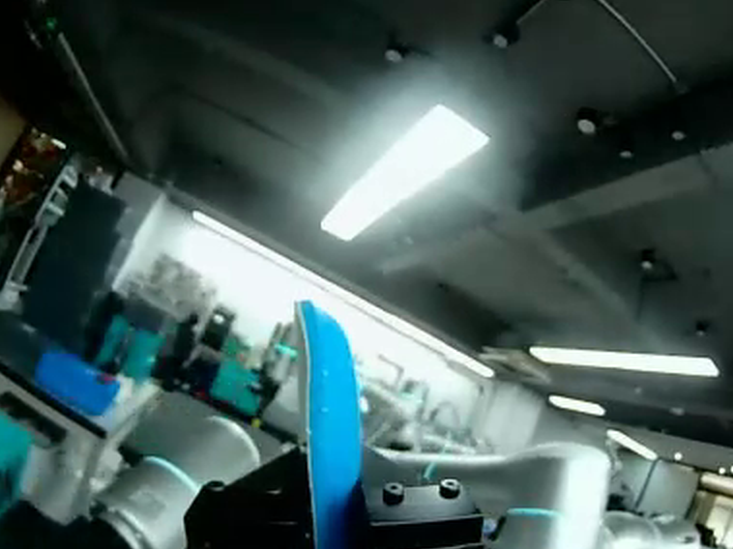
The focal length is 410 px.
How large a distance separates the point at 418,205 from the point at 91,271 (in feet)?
8.559

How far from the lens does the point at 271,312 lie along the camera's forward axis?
15.317 ft

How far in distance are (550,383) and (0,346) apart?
594.8 cm

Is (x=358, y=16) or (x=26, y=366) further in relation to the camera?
(x=358, y=16)

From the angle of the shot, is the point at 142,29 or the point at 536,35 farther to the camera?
the point at 142,29

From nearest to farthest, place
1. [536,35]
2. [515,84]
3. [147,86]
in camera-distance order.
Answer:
1. [536,35]
2. [515,84]
3. [147,86]

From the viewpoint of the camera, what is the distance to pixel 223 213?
4.522m

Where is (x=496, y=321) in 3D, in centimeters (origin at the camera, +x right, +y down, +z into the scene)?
(157.7, 55.5, 477.2)

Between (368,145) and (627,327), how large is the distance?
2.949 metres

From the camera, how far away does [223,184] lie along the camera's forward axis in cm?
463.7

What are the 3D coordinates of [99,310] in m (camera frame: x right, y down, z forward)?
(-1.322, 0.160, 1.719)

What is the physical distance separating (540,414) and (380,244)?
3.556 meters

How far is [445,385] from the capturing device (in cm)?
533.1

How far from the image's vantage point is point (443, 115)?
1.667m

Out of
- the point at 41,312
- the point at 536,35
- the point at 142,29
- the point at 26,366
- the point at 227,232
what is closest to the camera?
the point at 26,366

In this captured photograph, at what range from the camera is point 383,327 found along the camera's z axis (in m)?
5.213

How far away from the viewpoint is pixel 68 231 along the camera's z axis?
4.988ft

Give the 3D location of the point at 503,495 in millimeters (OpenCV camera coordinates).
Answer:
(169, 259, 417)

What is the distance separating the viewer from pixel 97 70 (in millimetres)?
2939

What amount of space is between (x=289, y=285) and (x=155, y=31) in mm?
3168

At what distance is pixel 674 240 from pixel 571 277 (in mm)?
1064

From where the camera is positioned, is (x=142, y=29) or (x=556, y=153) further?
(x=142, y=29)

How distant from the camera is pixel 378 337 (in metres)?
5.181
